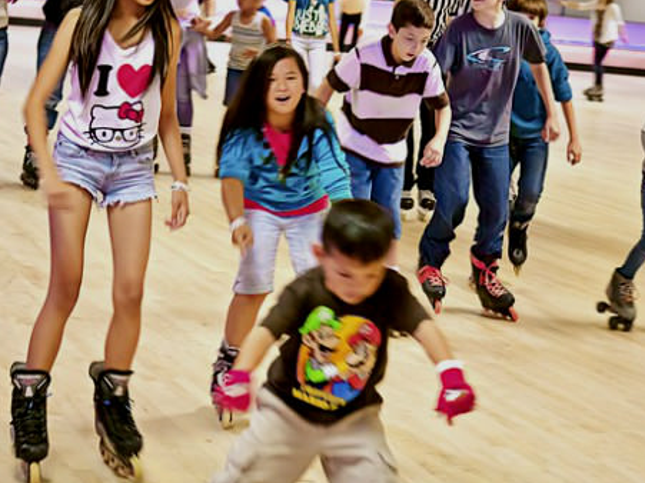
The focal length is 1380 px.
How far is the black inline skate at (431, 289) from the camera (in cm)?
497.7
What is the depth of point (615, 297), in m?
5.039
